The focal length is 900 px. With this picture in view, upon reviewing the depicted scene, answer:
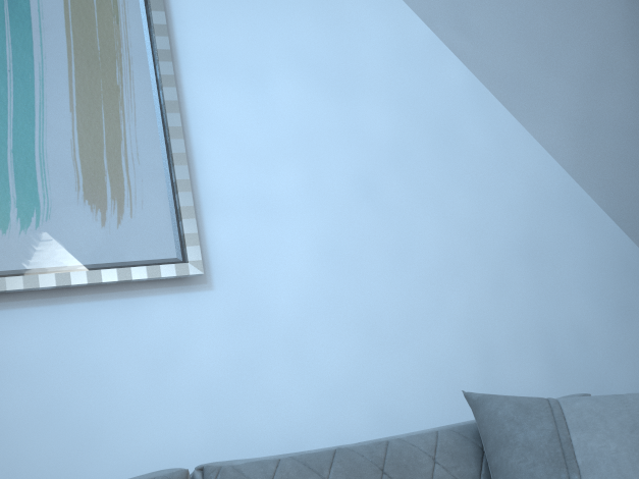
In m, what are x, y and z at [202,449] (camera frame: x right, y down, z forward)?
(-0.29, 0.52, 2.23)

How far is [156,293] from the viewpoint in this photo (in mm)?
2292

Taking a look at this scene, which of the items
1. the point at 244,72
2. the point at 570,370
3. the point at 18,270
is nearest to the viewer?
the point at 18,270

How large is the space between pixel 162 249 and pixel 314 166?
20.5 inches

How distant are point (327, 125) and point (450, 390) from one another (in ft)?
2.75

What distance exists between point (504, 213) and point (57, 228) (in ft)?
4.41

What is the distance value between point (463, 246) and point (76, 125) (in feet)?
3.78

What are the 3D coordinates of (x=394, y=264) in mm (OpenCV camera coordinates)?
(217, 72, 2590)

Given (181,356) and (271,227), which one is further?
(271,227)

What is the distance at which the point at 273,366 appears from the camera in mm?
2363

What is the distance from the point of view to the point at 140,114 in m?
2.37

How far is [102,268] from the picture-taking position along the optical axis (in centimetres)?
222

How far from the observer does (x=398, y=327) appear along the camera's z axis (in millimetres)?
2540

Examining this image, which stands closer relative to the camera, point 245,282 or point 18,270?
point 18,270

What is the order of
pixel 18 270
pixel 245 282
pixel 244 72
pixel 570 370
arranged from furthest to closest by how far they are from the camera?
1. pixel 570 370
2. pixel 244 72
3. pixel 245 282
4. pixel 18 270

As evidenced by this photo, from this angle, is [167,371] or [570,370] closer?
[167,371]

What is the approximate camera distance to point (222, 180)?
8.02 feet

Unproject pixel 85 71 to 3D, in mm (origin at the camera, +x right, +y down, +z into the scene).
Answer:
(-592, -424, 2336)

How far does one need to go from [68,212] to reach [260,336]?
572 millimetres

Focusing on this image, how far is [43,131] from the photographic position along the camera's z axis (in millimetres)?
2254

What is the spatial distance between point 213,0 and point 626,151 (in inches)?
51.2

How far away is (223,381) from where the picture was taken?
2.30 meters

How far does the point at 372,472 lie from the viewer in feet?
5.62
